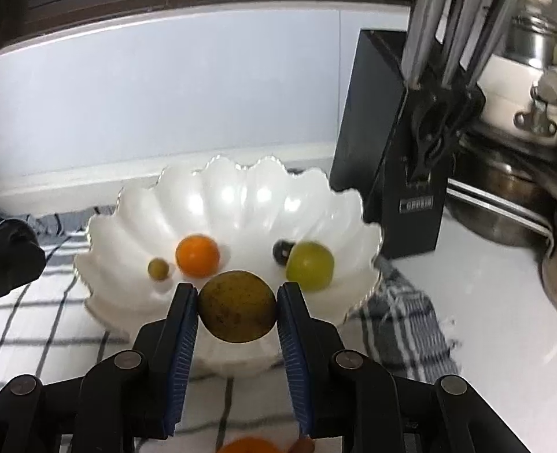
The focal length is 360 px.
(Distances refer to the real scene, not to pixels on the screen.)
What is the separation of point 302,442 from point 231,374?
8.5cm

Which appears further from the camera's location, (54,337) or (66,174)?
(66,174)

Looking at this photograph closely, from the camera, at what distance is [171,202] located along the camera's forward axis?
1.341 feet

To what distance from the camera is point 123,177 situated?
0.454 metres

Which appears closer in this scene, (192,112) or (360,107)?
(360,107)

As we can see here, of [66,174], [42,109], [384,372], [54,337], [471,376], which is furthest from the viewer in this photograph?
[66,174]

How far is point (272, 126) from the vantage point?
0.472m

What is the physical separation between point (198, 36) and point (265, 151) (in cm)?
18.3

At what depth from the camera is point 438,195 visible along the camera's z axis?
356 millimetres

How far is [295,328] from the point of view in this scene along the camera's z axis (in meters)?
0.101

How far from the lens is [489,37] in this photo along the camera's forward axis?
0.722ft

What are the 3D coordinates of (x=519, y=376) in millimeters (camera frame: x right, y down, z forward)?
(227, 142, 255)

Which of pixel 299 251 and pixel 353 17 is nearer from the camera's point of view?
pixel 299 251

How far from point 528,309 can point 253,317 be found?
1.160ft

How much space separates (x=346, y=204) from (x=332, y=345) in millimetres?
289

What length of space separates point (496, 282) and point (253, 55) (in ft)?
1.308

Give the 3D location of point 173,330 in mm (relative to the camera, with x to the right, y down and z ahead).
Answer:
(-29, 30, 94)

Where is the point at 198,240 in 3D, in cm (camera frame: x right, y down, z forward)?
(-7.8, 1.4, 34.7)

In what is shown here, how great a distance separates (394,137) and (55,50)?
0.405 meters

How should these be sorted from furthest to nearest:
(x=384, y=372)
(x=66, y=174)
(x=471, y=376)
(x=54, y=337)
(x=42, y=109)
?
(x=66, y=174) > (x=42, y=109) > (x=54, y=337) > (x=471, y=376) > (x=384, y=372)

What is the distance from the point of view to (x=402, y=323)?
31.6 cm

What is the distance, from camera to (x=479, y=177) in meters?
0.380

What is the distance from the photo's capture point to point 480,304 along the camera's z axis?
0.329m
